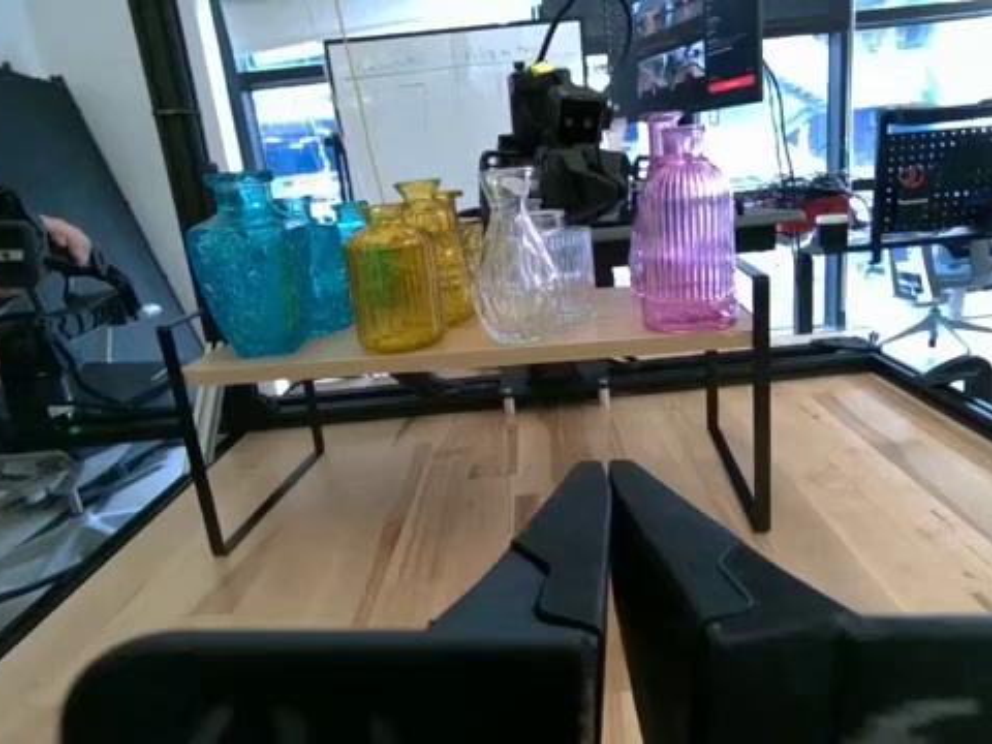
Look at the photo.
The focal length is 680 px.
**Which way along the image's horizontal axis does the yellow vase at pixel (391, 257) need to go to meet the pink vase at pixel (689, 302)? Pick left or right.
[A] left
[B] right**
B

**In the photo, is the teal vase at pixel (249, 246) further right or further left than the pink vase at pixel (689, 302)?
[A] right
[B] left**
B

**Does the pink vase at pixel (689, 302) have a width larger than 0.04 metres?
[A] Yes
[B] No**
A

